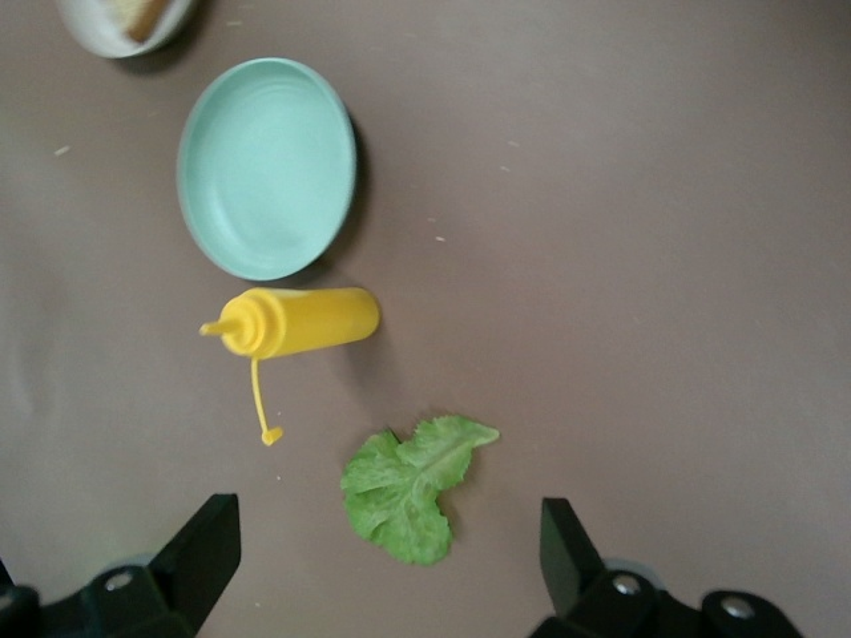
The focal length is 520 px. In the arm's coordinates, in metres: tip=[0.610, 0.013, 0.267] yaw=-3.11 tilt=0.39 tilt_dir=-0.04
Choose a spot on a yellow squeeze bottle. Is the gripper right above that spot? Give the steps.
Yellow squeeze bottle: at (267, 322)
Where the gripper would land: (539, 366)
Offset right in the image: about -0.149 m
Offset up in the image: about 0.046 m
Image right, in the arm's axes = (cos(yaw), sin(yaw)) = (cos(-3.11), sin(-3.11)) = (-1.000, -0.032)
Image up, in the arm's axes = (-sin(yaw), cos(yaw)) = (0.032, -1.000)
Move = offset right * image right + offset up * image up = -0.149 * (-1.000, -0.032) + 0.046 * (0.032, -1.000) = (0.150, -0.041) m
Target = tip + move = (0.610, 0.013) + (0.150, -0.041) = (0.760, -0.028) m
Distance to move = sqrt(0.150^2 + (-0.041)^2) = 0.156 m
Lined up (within 0.02 m)? 0.156 >= 0.02, so no
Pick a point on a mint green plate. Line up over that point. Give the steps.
Mint green plate: at (267, 160)
Where the gripper would land: (539, 366)
Offset right in the image: about -0.257 m
Offset up in the image: about 0.186 m
Image right, in the arm's axes = (cos(yaw), sin(yaw)) = (cos(-3.11), sin(-3.11)) = (-1.000, -0.032)
Image up, in the arm's axes = (-sin(yaw), cos(yaw)) = (0.032, -1.000)
Move = offset right * image right + offset up * image up = -0.257 * (-1.000, -0.032) + 0.186 * (0.032, -1.000) = (0.263, -0.178) m
Target = tip + move = (0.610, 0.013) + (0.263, -0.178) = (0.873, -0.165) m
Distance to move = sqrt(0.263^2 + (-0.178)^2) = 0.318 m
Lined up already (within 0.02 m)? 0.318 >= 0.02, so no
